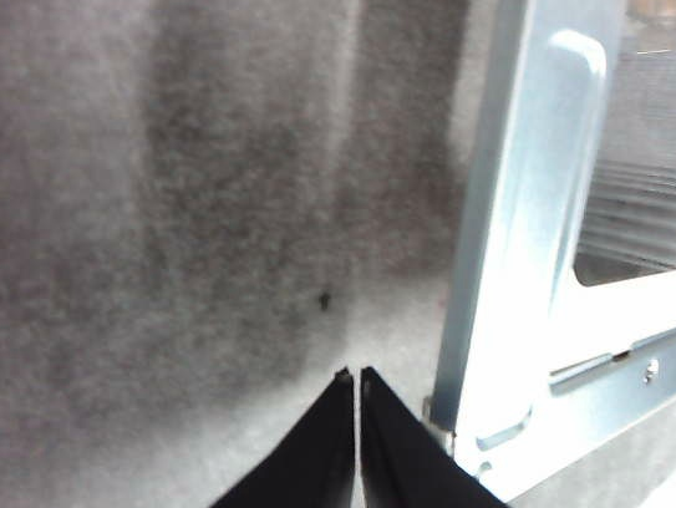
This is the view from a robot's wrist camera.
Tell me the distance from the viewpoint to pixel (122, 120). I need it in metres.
About 0.091 metres
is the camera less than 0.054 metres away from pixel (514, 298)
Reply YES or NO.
NO
